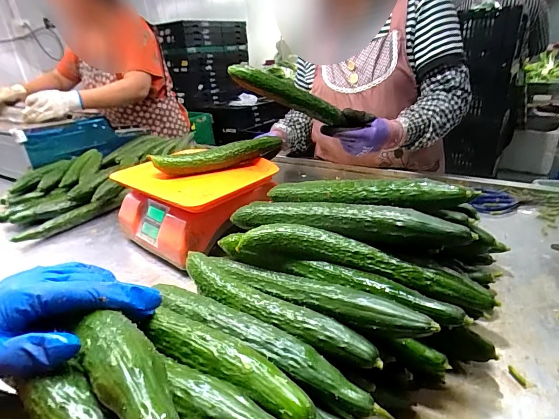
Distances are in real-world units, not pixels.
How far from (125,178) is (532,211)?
30.31 inches

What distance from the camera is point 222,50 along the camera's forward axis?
2.67m

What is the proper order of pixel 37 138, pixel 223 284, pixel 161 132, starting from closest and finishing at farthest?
pixel 223 284 → pixel 37 138 → pixel 161 132

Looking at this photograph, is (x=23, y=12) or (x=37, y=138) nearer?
(x=37, y=138)

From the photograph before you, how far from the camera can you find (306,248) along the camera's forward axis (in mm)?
389

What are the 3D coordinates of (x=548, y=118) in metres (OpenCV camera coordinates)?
(1.685, -0.568, 2.195)

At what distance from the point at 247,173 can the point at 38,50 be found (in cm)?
236.1

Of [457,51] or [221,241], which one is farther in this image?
[457,51]

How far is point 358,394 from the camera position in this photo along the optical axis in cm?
27.0

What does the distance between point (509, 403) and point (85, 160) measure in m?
1.20

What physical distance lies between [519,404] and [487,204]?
0.44m

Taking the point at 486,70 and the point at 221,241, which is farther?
the point at 486,70

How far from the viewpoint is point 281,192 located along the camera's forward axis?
20.00 inches

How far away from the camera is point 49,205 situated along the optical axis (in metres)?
0.84

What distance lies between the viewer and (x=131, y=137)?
4.352ft

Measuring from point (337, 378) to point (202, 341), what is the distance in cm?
11.1

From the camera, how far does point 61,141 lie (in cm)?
114.8

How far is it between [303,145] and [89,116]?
772 millimetres

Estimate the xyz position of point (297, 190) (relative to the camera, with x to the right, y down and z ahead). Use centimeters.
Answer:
(2.6, -2.7, 49.2)

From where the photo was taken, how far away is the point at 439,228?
1.057ft

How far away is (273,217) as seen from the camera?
0.44 m

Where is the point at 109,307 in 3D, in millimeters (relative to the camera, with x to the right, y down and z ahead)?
(-124, 71, 255)

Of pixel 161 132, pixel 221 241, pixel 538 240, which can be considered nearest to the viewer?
pixel 221 241
